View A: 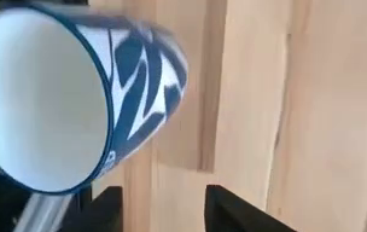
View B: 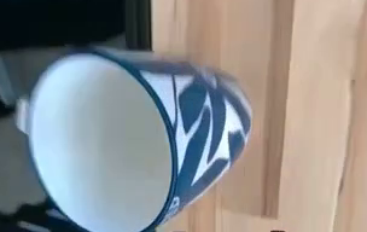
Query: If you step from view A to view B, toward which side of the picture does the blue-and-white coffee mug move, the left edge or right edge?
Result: right edge
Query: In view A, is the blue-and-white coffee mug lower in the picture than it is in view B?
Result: no
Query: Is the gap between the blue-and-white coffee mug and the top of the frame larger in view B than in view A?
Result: yes
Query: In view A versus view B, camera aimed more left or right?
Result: right
